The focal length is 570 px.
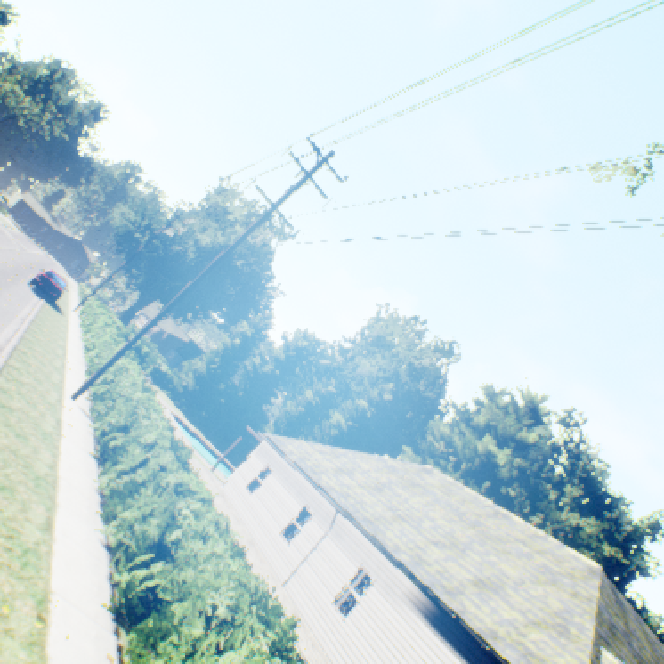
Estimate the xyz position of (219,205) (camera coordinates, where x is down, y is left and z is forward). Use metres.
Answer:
(-16.26, 14.46, 71.47)

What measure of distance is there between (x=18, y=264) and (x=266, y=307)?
3915 centimetres

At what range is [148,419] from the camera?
14214 millimetres

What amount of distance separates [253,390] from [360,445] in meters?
21.1

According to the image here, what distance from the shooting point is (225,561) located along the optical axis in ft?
24.0

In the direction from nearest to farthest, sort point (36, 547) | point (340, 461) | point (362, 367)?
point (36, 547)
point (340, 461)
point (362, 367)

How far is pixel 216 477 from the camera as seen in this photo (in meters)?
31.6

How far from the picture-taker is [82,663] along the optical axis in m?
6.50

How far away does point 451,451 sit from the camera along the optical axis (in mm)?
55526

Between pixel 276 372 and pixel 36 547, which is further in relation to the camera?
pixel 276 372

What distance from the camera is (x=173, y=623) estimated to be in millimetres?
6808

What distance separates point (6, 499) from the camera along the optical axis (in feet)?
26.8

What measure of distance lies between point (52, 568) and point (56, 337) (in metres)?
19.7

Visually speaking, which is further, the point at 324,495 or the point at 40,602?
the point at 324,495

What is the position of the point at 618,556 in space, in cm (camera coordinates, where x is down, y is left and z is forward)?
(2544, -3262, 6808)

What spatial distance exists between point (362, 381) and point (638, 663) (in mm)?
47877

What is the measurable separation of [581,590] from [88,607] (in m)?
15.4

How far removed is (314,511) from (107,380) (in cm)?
952

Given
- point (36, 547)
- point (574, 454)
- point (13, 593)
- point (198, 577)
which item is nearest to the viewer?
point (13, 593)

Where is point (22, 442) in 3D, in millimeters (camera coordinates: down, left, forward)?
(2036, 5794, 10597)

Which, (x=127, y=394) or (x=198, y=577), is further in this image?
(x=127, y=394)

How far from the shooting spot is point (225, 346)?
5428cm

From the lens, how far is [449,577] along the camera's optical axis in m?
17.5
